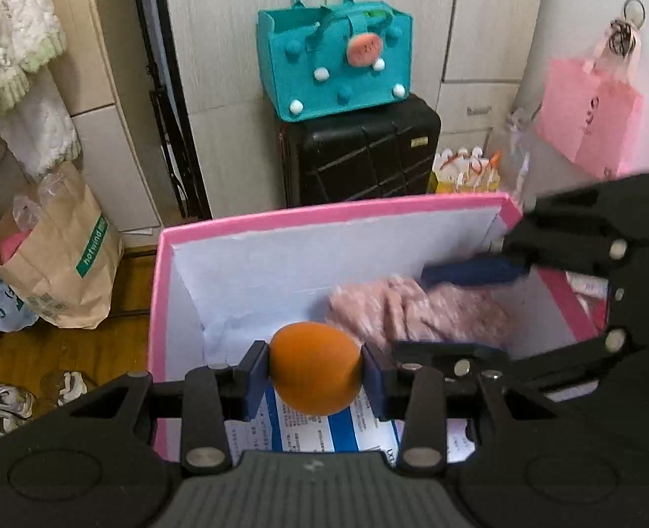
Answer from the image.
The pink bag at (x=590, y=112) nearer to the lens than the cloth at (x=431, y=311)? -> No
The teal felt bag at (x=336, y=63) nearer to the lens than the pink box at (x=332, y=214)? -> No
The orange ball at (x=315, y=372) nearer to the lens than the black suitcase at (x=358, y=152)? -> Yes
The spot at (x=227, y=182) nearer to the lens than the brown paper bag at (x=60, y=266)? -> No
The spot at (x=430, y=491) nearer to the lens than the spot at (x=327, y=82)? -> Yes
